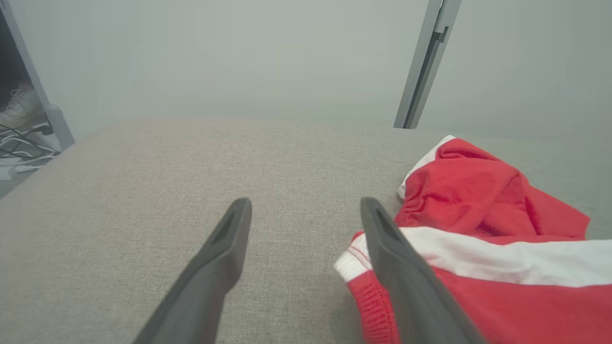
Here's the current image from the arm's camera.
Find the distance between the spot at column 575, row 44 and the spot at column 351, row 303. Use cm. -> 86.2
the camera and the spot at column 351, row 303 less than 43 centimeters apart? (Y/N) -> Y
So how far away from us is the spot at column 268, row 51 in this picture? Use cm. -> 66.2
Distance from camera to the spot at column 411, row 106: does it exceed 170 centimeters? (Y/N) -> N
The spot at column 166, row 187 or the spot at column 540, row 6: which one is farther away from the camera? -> spot at column 540, row 6
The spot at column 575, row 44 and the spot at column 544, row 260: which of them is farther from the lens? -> spot at column 575, row 44
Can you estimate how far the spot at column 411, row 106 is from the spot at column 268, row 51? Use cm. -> 40.7
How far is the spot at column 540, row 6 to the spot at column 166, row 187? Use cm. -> 84.3
